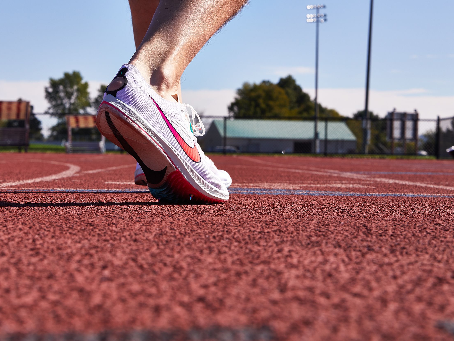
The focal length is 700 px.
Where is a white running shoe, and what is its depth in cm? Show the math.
Pixel: (157, 140)
Endpoints: (111, 82), (209, 202)
Span in pixels = √((209 − 111)² + (202 − 82)²) = 155 px
Real span ≈ 26.7 cm
Depth = focal length × real span / span in pixels = 700 × 26.7 / 155 = 120.6 cm
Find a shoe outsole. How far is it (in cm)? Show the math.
Pixel: (149, 154)
Endpoints: (98, 108), (218, 202)
Span in pixels = √((218 − 98)² + (202 − 108)²) = 152 px
Real span ≈ 26.3 cm
Depth = focal length × real span / span in pixels = 700 × 26.3 / 152 = 121.1 cm
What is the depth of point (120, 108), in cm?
118.6
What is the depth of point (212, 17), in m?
1.22
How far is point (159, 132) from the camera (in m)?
1.20
